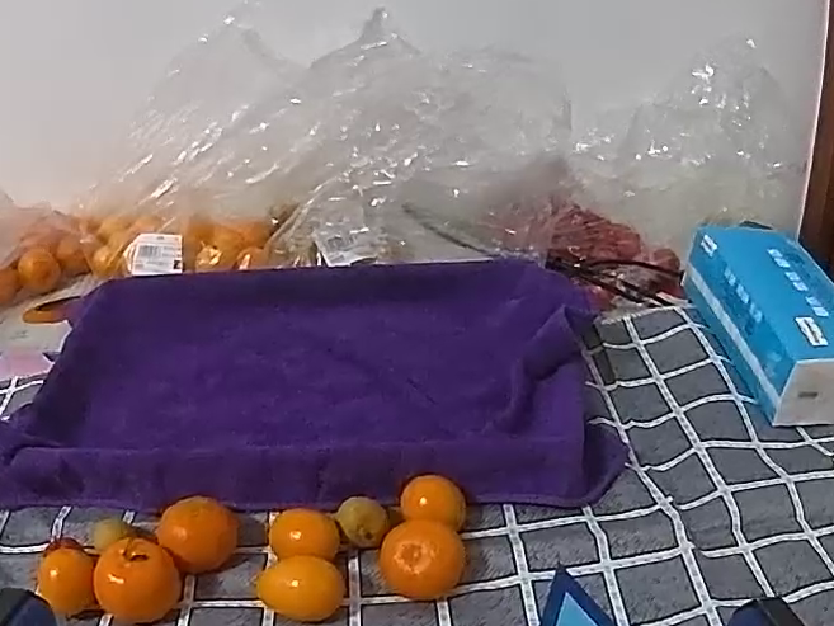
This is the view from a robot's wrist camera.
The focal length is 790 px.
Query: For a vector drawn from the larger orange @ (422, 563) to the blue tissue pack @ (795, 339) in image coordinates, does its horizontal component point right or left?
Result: right
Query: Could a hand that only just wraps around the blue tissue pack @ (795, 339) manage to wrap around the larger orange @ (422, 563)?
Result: yes
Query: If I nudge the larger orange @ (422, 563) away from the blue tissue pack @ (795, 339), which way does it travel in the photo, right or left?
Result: left
